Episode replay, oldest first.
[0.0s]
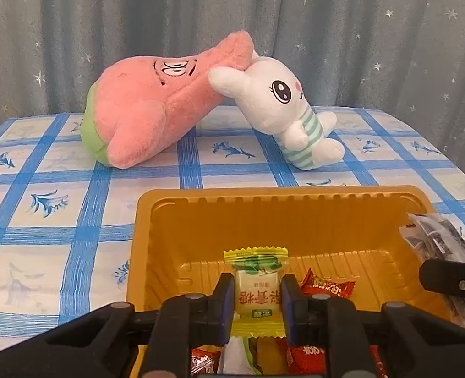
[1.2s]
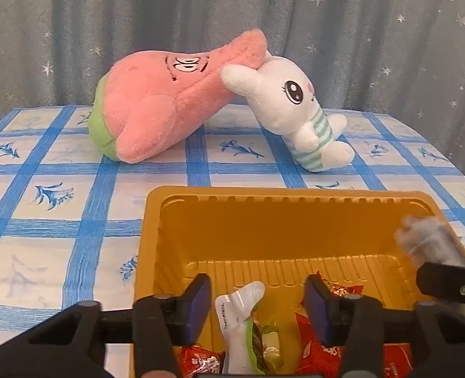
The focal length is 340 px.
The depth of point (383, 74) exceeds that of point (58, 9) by 18.1 centimeters.
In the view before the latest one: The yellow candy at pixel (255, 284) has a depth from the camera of 15.1 centimeters.
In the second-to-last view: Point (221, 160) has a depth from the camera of 46.5 centimeters.
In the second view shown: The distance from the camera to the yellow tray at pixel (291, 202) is 28.8 centimeters.
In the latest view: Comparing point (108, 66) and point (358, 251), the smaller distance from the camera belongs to point (358, 251).
